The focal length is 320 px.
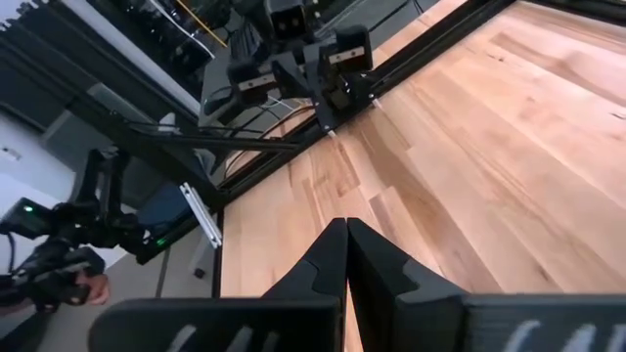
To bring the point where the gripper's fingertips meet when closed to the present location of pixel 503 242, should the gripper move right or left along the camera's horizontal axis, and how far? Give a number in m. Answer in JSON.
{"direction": "right", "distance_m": 0.190}

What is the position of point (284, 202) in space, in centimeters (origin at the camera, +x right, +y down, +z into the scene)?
(-6.7, 4.8, 60.9)

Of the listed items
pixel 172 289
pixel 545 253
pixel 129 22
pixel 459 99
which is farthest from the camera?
pixel 129 22

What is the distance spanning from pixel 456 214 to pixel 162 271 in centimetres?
239.5

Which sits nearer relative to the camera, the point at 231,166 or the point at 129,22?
the point at 231,166

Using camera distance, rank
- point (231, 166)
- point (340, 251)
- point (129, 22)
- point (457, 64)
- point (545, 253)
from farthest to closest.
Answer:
point (129, 22), point (231, 166), point (457, 64), point (545, 253), point (340, 251)

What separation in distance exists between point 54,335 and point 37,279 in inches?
108.93

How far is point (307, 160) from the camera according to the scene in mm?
649

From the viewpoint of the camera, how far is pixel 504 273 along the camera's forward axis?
32.5 centimetres

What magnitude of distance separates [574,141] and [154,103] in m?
3.134

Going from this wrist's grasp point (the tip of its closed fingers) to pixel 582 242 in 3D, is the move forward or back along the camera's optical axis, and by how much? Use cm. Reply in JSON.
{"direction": "forward", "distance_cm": 19.4}

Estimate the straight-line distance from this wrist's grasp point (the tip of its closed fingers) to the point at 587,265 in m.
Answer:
0.306

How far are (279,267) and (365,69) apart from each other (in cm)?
33.3

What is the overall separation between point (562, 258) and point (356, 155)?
13.24 inches

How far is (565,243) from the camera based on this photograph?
0.310 meters

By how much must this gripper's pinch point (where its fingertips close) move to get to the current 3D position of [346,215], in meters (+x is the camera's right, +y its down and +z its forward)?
(0.033, 0.041, 0.389)

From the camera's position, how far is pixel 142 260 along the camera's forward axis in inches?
30.87

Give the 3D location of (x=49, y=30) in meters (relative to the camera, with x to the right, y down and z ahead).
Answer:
(-2.069, -1.126, 2.407)

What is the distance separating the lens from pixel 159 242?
773 millimetres

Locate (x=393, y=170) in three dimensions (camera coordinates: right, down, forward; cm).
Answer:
(11.7, -1.1, 49.9)

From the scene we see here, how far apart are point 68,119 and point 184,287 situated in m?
1.163

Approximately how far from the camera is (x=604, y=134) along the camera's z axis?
349 mm

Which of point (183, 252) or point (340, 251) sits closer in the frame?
point (340, 251)

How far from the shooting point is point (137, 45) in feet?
9.432

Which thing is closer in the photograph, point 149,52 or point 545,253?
point 545,253

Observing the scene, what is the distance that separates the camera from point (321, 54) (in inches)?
15.46

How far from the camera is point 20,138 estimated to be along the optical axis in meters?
2.294
